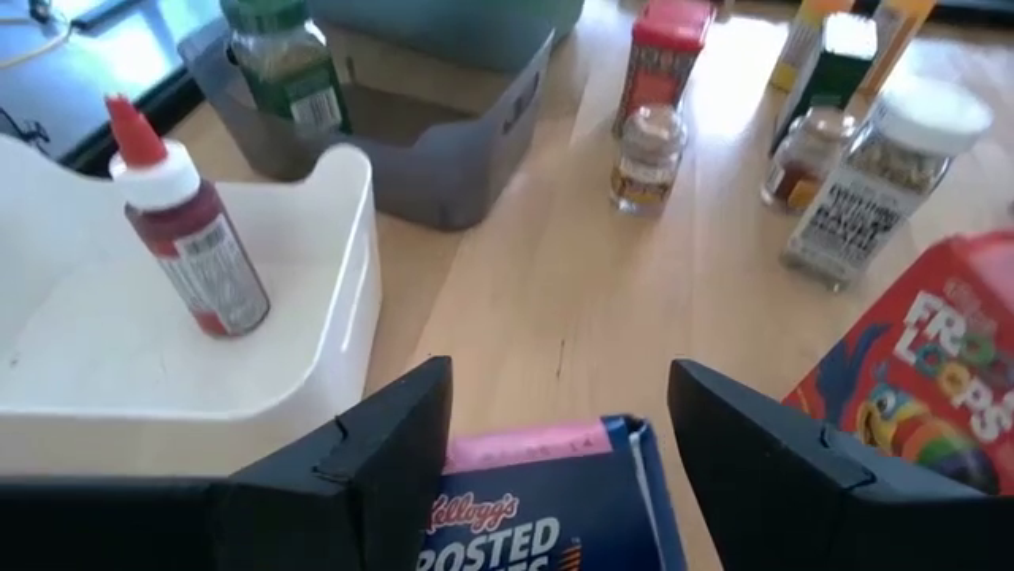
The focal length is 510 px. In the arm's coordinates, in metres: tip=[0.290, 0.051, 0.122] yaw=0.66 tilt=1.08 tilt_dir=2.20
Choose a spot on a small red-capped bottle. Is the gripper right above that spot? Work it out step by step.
Small red-capped bottle: at (178, 214)
Spot straight below the gripper: (521, 553)
Gap right in the picture ≈ -0.143 m
Gap up in the picture ≈ 0.101 m
Picture right, in the arm's axes = (cos(yaw), sin(yaw)) = (cos(0.66), sin(0.66)) = (0.790, 0.613)
Picture up, in the arm's axes = (-sin(yaw), cos(yaw)) = (-0.613, 0.790)
Move = gap right × picture right + gap up × picture up = -0.143 × (0.790, 0.613) + 0.101 × (-0.613, 0.790) = (-0.175, -0.008) m
Target = tip + move = (0.290, 0.051) + (-0.175, -0.008) = (0.115, 0.043) m
Distance to move = √((-0.175)² + (-0.008)²) = 0.175 m
Lined up (within 0.02 m)? 0.175 ≥ 0.02, so no
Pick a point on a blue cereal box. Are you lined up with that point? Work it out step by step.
Blue cereal box: at (550, 505)
Spot straight below the gripper: (521, 553)
Gap right in the picture ≈ -0.003 m
Gap up in the picture ≈ -0.025 m (measured parallel to the ground, though from here the point appears above the landing spot)
Picture right, in the arm's axes = (cos(yaw), sin(yaw)) = (cos(0.66), sin(0.66)) = (0.790, 0.613)
Picture up, in the arm's axes = (-sin(yaw), cos(yaw)) = (-0.613, 0.790)
Move = gap right × picture right + gap up × picture up = -0.003 × (0.790, 0.613) + (-0.025) × (-0.613, 0.790) = (0.013, -0.022) m
Target = tip + move = (0.290, 0.051) + (0.013, -0.022) = (0.303, 0.029) m
Distance to move = √(0.013² + (-0.022)²) = 0.026 m
Lined up (within 0.02 m)? 0.026 ≥ 0.02, so no
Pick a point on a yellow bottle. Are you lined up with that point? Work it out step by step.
Yellow bottle: at (804, 30)
Spot straight below the gripper: (521, 553)
Gap right in the picture ≈ 0.223 m
Gap up in the picture ≈ 0.365 m
Picture right, in the arm's axes = (cos(yaw), sin(yaw)) = (cos(0.66), sin(0.66)) = (0.790, 0.613)
Picture up, in the arm's axes = (-sin(yaw), cos(yaw)) = (-0.613, 0.790)
Move = gap right × picture right + gap up × picture up = 0.223 × (0.790, 0.613) + 0.365 × (-0.613, 0.790) = (-0.048, 0.425) m
Target = tip + move = (0.290, 0.051) + (-0.048, 0.425) = (0.242, 0.476) m
Distance to move = √((-0.048)² + 0.425²) = 0.428 m
Lined up (within 0.02 m)? 0.428 ≥ 0.02, so no
